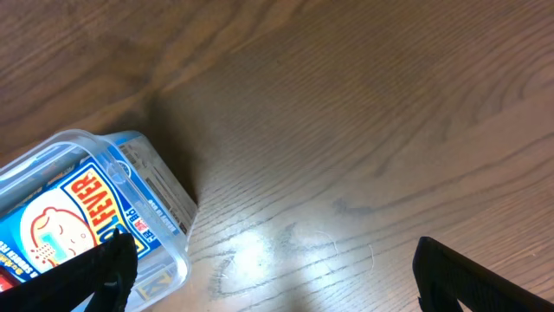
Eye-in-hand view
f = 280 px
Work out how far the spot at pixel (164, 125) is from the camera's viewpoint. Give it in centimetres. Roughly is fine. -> 27 centimeters
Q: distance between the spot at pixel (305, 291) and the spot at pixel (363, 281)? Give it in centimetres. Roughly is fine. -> 7 centimeters
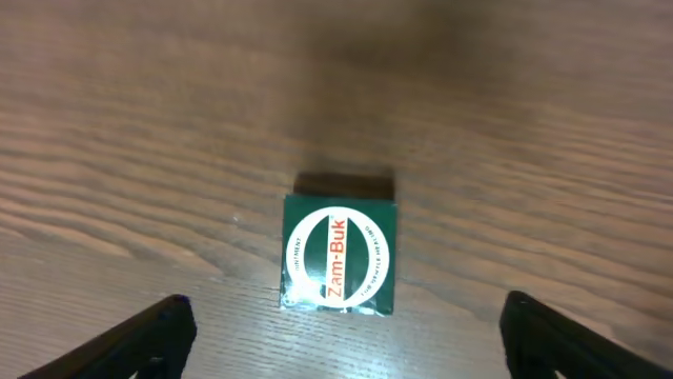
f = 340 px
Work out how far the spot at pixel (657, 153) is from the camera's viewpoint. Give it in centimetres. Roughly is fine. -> 20 centimeters
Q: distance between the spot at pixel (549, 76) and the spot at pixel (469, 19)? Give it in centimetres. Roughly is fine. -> 6 centimeters
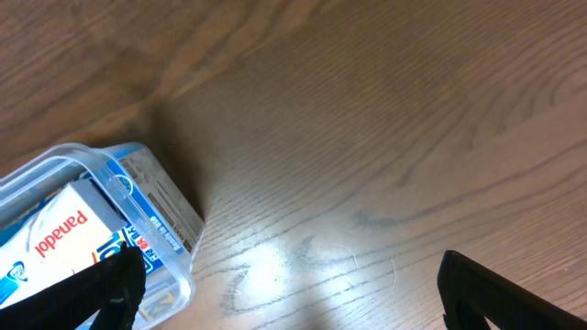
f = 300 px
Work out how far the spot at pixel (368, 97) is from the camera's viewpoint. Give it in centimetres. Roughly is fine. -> 27 centimeters
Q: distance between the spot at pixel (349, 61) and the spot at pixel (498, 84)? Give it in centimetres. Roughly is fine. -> 14 centimeters
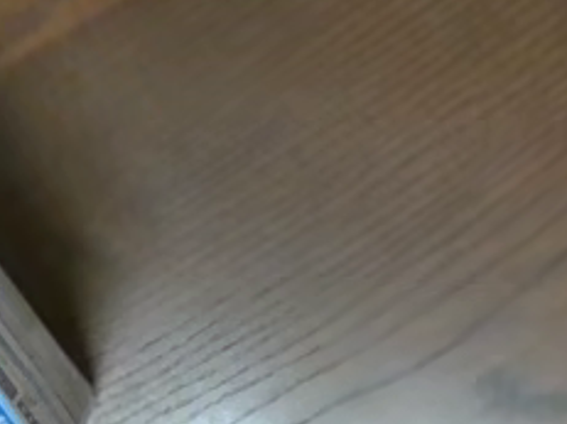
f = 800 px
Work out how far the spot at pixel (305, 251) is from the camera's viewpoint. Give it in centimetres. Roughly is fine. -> 29 centimeters
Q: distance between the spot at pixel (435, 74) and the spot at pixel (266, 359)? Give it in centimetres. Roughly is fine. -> 12 centimeters
